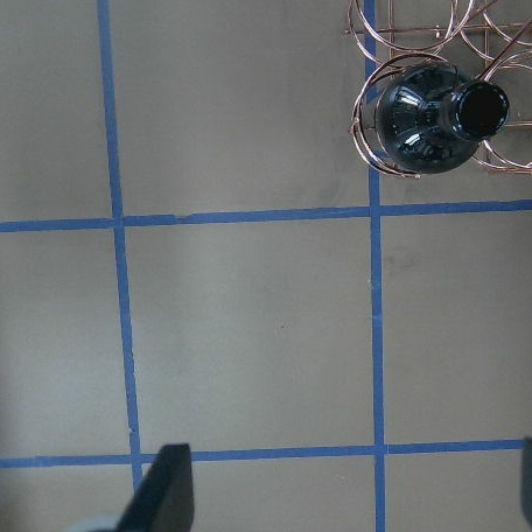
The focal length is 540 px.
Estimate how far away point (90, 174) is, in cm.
51.5
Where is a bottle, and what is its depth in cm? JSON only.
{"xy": [433, 113], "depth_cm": 31.1}
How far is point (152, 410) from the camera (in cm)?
54.3
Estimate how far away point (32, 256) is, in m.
0.524
